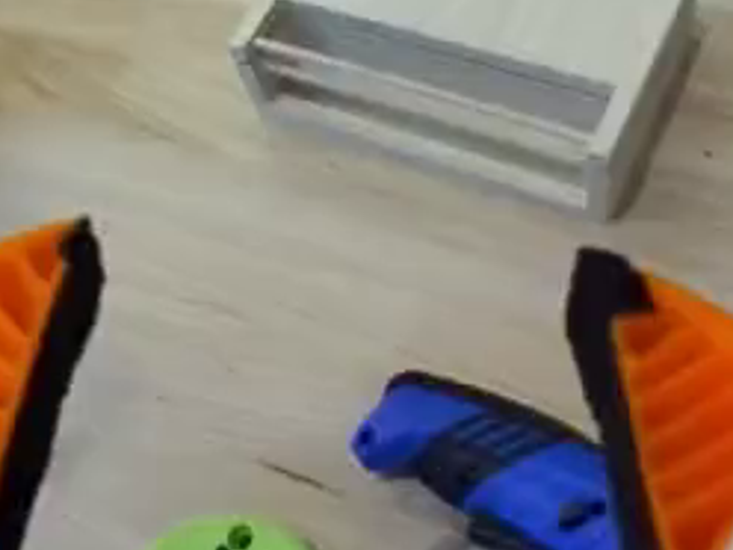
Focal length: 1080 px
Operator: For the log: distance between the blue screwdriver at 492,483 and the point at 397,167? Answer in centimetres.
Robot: 17.1 cm
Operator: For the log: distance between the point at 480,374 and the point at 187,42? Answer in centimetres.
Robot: 24.7 cm
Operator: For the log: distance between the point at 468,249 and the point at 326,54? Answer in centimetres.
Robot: 11.8 cm
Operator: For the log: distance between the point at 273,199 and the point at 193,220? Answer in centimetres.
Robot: 4.0 cm
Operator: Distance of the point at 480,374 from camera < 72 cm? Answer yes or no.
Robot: yes
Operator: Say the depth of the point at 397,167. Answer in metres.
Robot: 0.509 m
